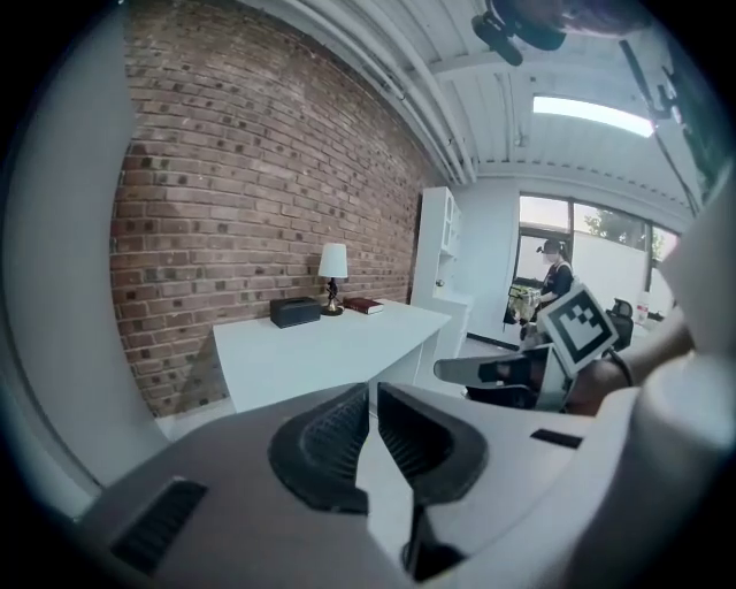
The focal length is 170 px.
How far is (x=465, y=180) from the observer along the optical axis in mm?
2215

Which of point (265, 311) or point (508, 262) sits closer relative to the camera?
point (265, 311)

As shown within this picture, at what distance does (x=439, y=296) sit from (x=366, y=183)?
1.329 metres

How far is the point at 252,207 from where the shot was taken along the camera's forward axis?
0.622m

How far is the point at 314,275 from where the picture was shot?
95.9 cm

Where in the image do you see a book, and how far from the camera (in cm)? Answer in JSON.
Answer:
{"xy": [362, 305], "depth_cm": 104.2}

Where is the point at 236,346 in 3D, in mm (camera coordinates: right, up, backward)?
(-460, -175, -492)

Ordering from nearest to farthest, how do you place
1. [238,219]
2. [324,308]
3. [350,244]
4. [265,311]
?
[238,219] < [265,311] < [324,308] < [350,244]

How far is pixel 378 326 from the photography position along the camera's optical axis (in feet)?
2.796

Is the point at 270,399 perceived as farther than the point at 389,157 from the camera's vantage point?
No

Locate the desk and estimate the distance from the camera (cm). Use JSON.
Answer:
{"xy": [335, 339], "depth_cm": 66.0}

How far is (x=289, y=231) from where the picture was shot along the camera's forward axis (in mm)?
788

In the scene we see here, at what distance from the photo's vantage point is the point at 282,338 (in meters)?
0.607

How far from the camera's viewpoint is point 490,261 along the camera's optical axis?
2.389 m

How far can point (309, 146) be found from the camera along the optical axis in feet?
2.411

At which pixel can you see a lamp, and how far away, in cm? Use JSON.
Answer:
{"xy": [331, 266], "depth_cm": 85.1}

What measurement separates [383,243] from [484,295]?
2.047 metres

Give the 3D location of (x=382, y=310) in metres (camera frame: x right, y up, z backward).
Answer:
(0.069, -0.096, -1.124)

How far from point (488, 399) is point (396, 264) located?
1.542 m

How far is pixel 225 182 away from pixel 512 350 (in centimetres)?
358.2
